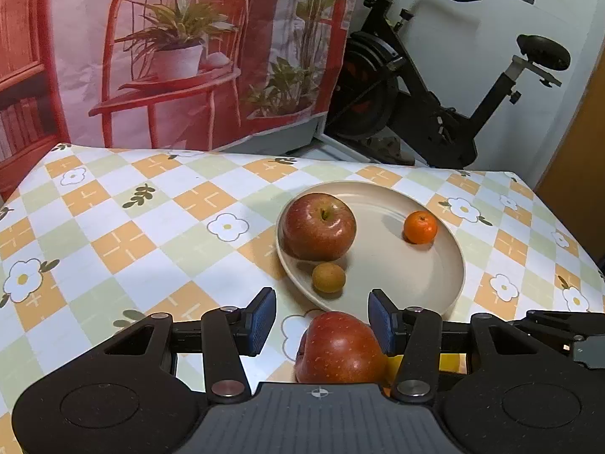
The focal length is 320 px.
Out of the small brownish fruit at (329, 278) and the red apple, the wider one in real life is the red apple.
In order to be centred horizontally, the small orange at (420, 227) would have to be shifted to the left.
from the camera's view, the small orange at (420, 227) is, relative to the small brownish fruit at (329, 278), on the right.
